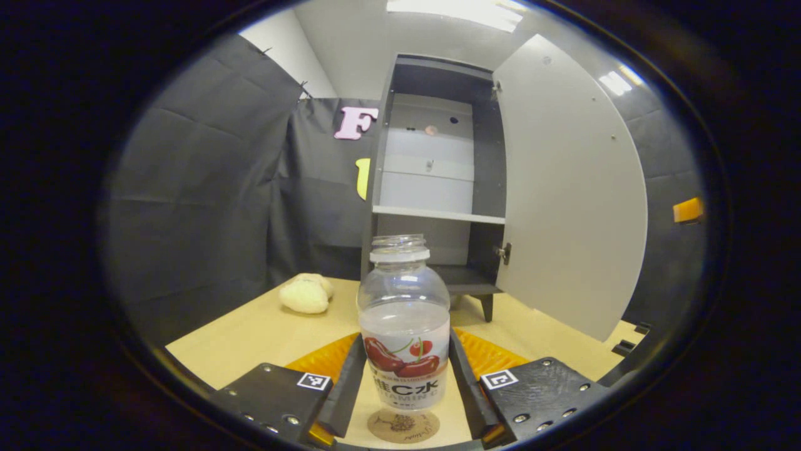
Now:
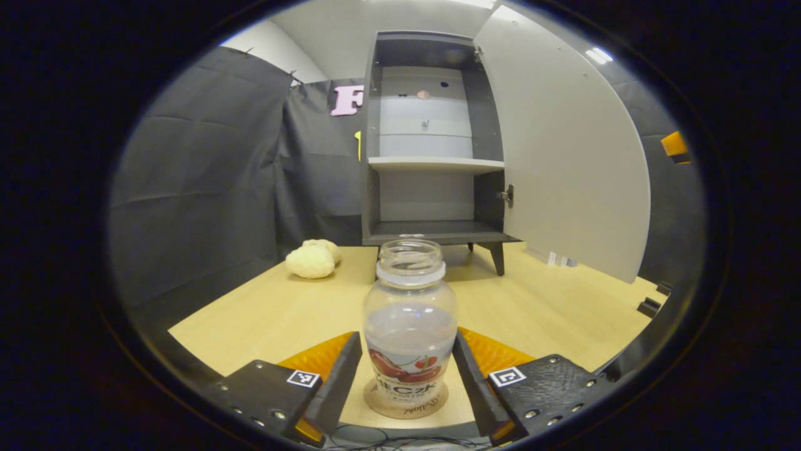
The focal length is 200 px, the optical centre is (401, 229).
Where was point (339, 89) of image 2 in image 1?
[346, 109]
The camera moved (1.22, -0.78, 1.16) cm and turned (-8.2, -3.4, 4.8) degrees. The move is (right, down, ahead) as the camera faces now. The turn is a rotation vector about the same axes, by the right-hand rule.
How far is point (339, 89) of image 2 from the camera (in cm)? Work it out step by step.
Match in image 1: (346, 109)
Lens distortion: too large to triangulate
Depth by eye ≈ 111.0 cm
